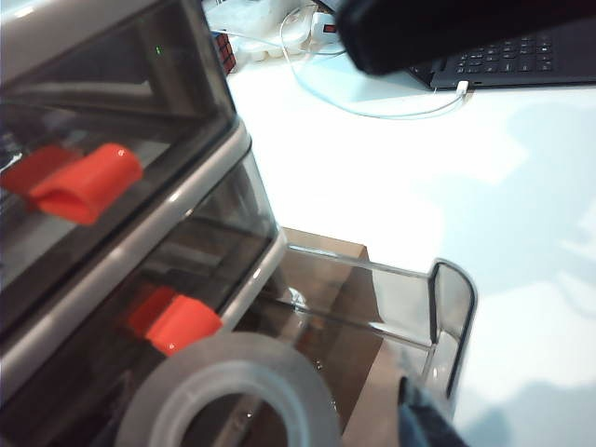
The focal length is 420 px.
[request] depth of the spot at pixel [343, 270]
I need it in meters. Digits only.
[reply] 0.221
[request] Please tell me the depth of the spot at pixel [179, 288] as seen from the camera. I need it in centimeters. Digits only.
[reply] 13.1
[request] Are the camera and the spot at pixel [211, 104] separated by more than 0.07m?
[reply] yes
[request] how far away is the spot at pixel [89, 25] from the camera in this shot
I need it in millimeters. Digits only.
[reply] 92
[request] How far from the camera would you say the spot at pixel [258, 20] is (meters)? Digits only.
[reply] 0.664
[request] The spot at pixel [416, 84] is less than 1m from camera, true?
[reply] yes
